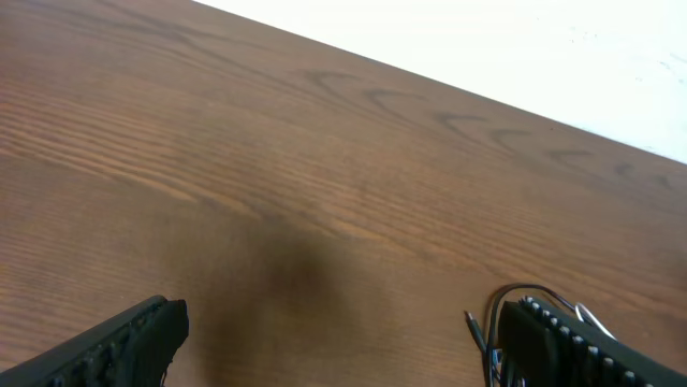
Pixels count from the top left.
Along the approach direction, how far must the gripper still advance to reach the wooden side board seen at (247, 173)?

~26 centimeters.

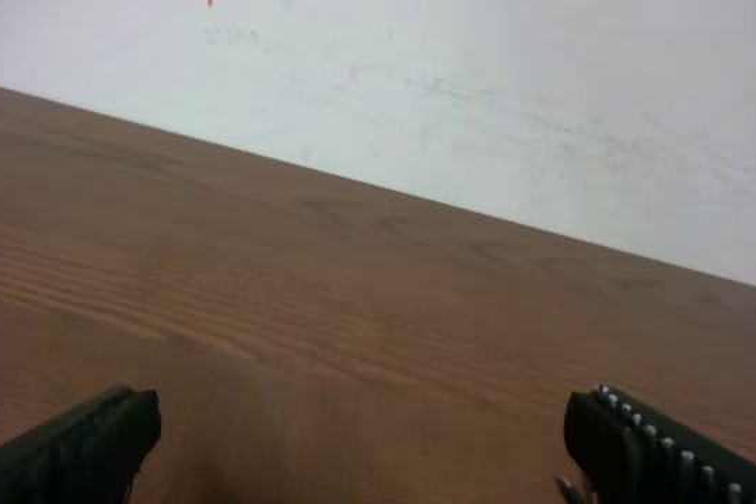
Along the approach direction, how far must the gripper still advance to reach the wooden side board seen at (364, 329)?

~23 centimeters.

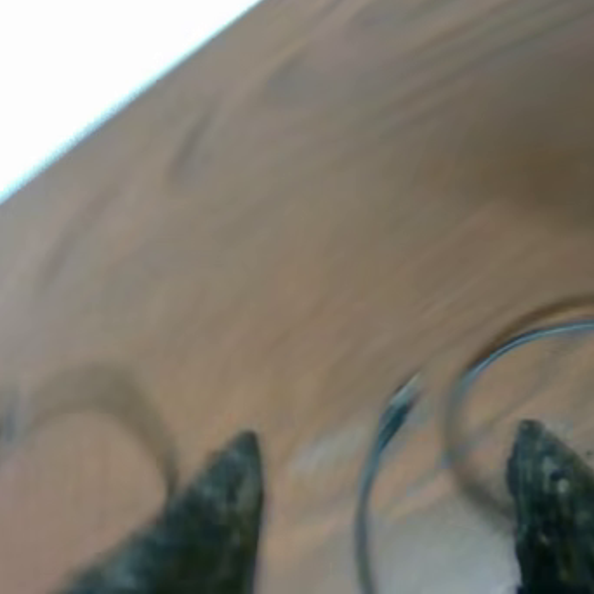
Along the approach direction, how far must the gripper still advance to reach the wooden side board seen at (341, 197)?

~25 centimeters.

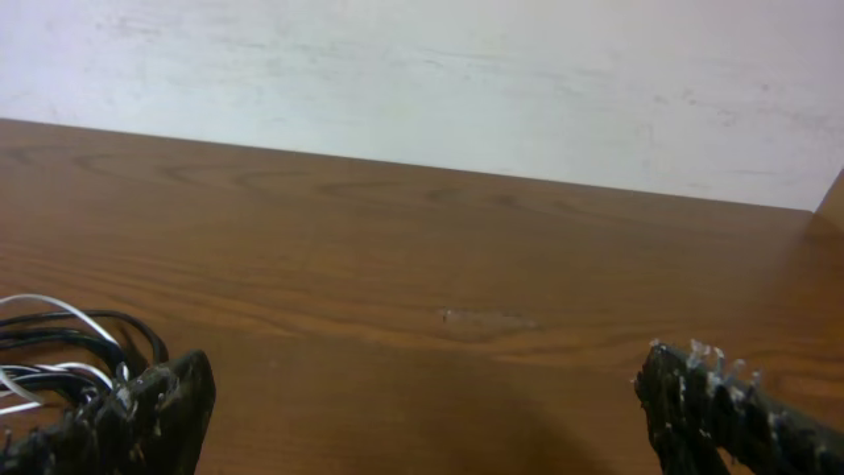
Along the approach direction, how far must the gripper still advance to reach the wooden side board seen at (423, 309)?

~23 centimeters.

